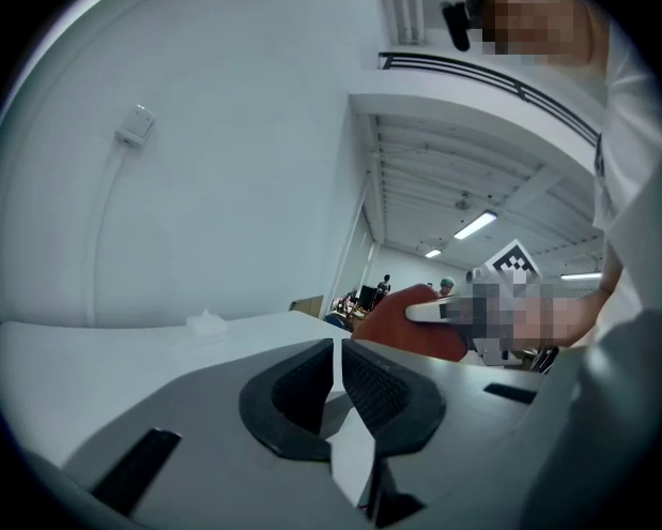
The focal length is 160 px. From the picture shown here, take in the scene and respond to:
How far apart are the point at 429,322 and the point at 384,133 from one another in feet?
7.124

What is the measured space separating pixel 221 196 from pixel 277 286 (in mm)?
604

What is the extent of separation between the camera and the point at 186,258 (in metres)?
0.431

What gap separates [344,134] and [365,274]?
12.508ft

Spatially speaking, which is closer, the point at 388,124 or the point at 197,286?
the point at 197,286

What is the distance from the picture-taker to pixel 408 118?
3.992ft

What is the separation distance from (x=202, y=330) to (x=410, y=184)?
2993mm

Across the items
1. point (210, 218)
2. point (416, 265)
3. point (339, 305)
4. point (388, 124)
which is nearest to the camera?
point (210, 218)

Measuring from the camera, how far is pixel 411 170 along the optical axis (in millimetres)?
2007

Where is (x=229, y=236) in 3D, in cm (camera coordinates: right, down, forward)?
(-39.8, -11.2, 57.0)

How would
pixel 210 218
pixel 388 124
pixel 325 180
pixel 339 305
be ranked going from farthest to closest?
1. pixel 339 305
2. pixel 388 124
3. pixel 325 180
4. pixel 210 218

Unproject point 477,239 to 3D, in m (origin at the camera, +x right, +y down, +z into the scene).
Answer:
(3.356, -0.581, 2.895)

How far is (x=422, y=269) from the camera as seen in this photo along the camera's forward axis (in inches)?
170.19

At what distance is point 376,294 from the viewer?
3.826 m

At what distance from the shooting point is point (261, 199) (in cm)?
66.4

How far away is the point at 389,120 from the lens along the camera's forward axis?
52.41 inches

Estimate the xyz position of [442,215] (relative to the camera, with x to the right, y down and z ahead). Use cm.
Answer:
(226.7, -100.4, 281.4)

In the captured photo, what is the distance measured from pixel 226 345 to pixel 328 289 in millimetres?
1555

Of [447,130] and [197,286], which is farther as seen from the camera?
[447,130]

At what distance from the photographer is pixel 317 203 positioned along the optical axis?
1120mm

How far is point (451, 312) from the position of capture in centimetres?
17.8

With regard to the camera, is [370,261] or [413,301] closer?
[413,301]

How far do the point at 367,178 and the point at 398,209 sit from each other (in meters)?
1.614
